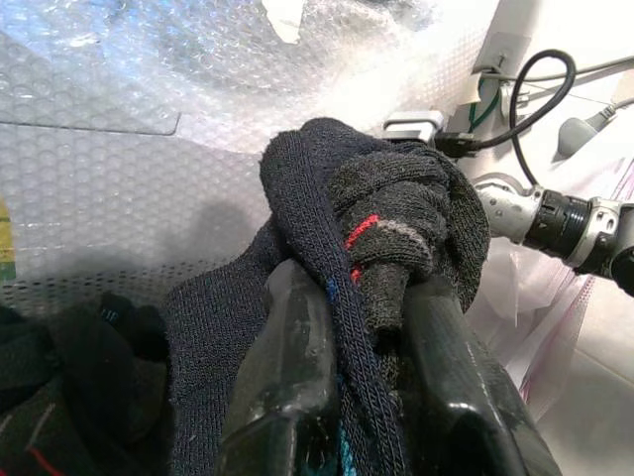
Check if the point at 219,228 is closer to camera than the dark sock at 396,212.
Nope.

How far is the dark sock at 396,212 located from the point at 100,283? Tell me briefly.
Roughly 28 centimetres.

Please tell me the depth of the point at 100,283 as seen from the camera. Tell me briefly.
About 29 centimetres from the camera.

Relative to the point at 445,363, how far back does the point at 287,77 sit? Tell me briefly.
Around 23 centimetres, I think.

